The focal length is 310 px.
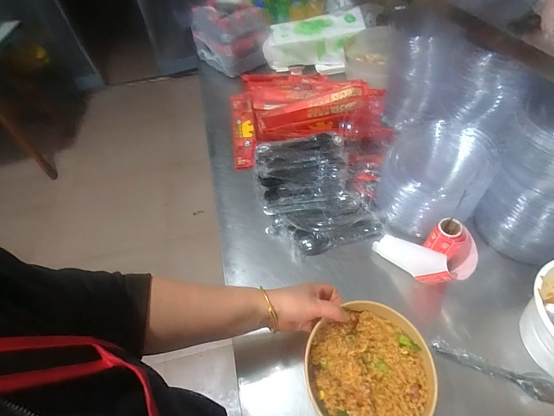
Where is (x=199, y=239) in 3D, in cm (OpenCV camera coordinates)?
(-40.5, 16.5, 160.1)

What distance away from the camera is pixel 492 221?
534mm

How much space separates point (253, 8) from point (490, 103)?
0.729m

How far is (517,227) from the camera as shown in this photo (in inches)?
20.36

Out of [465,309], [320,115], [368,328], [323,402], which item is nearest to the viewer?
[323,402]

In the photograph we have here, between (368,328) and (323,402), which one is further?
(368,328)

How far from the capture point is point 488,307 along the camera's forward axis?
549 mm

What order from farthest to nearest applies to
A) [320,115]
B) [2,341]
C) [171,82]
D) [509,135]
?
[171,82] > [320,115] > [509,135] > [2,341]

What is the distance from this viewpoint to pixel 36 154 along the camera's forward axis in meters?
1.990

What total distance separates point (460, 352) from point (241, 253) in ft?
1.244

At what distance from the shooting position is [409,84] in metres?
0.696

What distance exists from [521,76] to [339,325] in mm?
471

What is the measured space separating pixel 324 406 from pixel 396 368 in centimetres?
10.3

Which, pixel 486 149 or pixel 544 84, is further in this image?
pixel 486 149

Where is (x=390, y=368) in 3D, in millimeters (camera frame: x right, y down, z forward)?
(143, 203, 387)

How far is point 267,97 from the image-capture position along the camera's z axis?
31.95 inches

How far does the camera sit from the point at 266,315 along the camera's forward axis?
14.91 inches

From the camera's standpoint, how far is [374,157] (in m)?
0.716

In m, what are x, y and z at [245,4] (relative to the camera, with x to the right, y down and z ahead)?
(-0.096, -0.619, 0.934)

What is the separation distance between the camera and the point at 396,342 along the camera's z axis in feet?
1.320

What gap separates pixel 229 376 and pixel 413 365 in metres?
0.937

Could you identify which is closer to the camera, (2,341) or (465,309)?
(2,341)

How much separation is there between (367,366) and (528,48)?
0.508 metres
